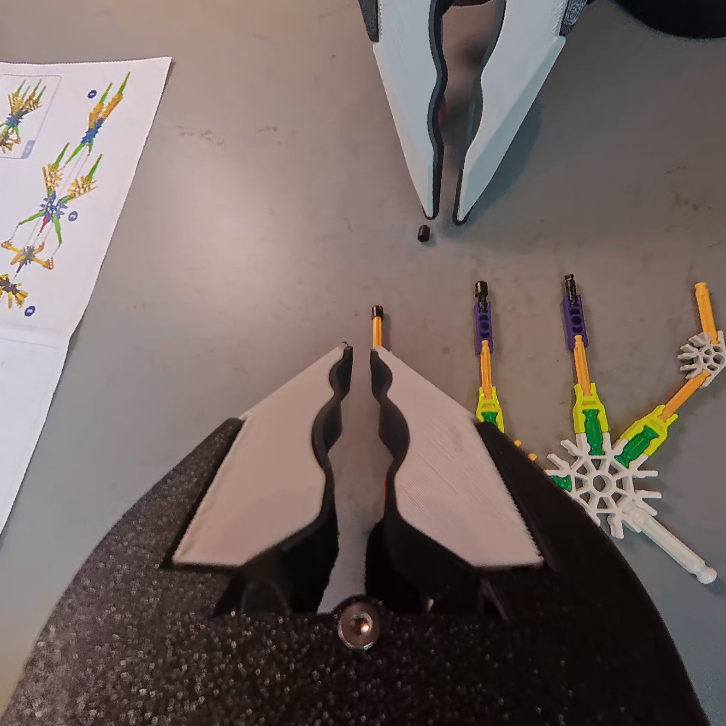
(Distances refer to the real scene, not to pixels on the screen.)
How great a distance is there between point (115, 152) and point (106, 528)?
218 millimetres

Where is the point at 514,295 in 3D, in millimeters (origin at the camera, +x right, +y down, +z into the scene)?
(67, -28, 166)

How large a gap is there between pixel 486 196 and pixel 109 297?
0.670 feet

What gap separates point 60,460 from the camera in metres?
0.186

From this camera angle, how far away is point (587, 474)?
0.136 m

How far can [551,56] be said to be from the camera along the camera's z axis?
13.2 cm

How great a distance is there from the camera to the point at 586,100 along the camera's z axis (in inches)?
7.32

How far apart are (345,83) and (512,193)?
0.381ft

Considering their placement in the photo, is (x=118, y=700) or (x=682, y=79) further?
(x=682, y=79)

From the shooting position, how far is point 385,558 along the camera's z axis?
144 millimetres

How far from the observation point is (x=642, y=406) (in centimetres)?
14.3

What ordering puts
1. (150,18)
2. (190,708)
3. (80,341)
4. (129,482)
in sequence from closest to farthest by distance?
(190,708)
(129,482)
(80,341)
(150,18)

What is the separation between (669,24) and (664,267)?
121 mm

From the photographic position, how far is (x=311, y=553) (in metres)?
0.067

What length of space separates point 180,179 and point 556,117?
20.1 cm

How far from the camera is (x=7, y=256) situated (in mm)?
232

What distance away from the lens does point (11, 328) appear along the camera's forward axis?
21.5 cm

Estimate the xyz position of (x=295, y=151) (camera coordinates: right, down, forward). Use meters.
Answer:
(-0.036, -0.113, 0.212)

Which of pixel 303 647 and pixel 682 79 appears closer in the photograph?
pixel 303 647

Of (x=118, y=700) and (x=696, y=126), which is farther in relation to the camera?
(x=696, y=126)

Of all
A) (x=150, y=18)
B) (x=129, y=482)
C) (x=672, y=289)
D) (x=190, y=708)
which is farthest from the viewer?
(x=150, y=18)

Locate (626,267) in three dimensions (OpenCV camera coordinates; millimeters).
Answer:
(112, -39, 160)

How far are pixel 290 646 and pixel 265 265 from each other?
17.6 centimetres
